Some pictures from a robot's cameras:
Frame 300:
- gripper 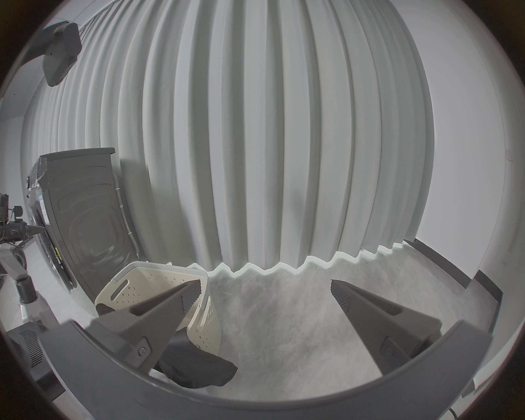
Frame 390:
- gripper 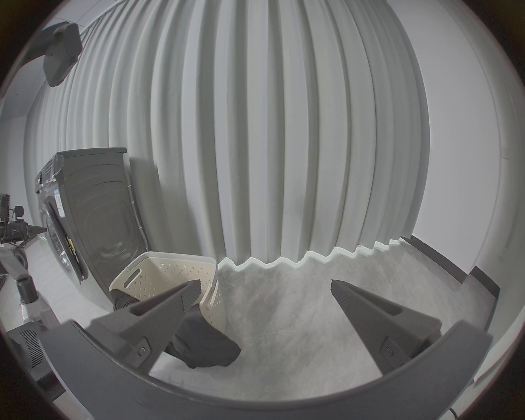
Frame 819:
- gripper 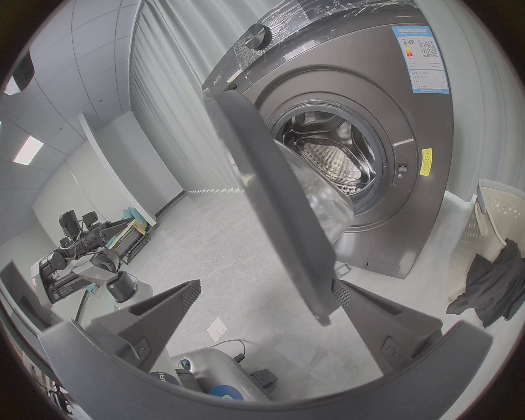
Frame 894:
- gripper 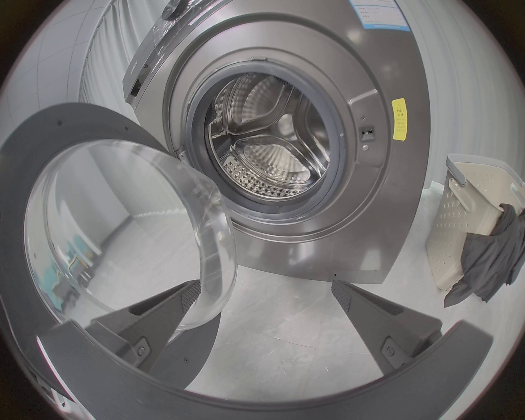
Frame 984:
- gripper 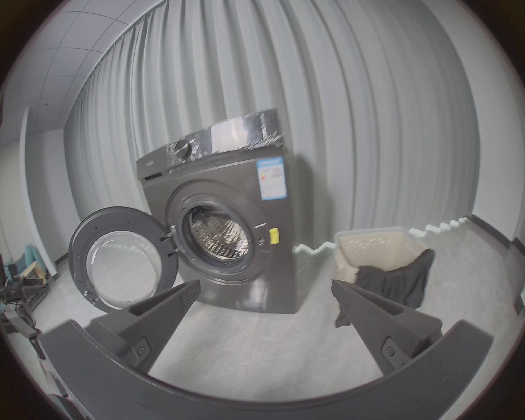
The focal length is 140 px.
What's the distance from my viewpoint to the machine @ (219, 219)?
Around 0.805 metres.
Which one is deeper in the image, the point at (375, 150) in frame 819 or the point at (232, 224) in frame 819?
The point at (232, 224) in frame 819 is further away.
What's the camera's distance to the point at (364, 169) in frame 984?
Its depth is about 0.802 metres.
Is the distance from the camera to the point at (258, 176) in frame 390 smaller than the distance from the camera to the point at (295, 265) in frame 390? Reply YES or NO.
YES
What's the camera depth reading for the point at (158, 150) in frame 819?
It's about 2.760 metres away.
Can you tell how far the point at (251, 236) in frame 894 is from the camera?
About 0.415 metres from the camera.
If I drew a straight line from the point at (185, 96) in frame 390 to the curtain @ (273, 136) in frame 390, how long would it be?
Estimated: 0.570 metres.
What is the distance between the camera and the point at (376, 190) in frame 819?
It's about 0.270 metres away.
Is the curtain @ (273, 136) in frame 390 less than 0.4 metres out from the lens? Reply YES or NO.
NO
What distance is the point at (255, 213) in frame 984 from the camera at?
0.434 metres from the camera.
